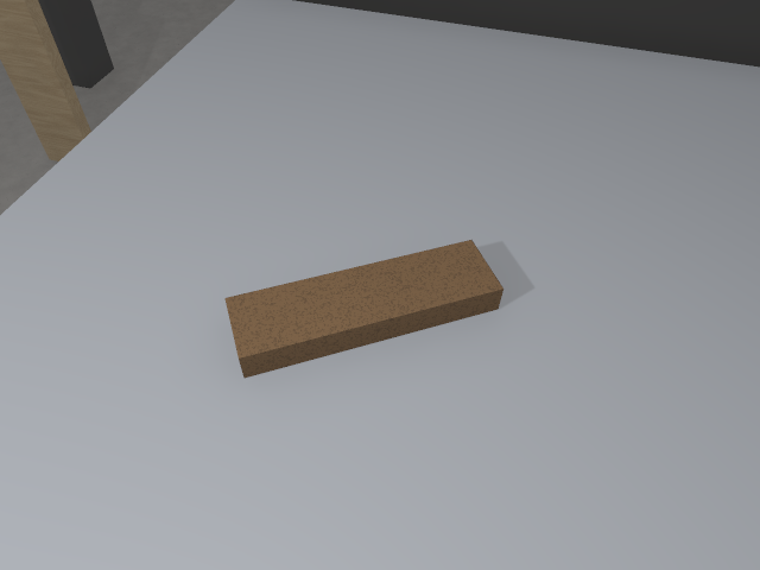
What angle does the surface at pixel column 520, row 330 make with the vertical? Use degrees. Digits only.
90

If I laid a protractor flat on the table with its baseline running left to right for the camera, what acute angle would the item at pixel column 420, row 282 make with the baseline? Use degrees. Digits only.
19

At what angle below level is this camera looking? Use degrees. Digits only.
48

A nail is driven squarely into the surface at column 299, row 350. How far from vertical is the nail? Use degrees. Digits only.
90

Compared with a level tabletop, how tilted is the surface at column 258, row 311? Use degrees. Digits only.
0

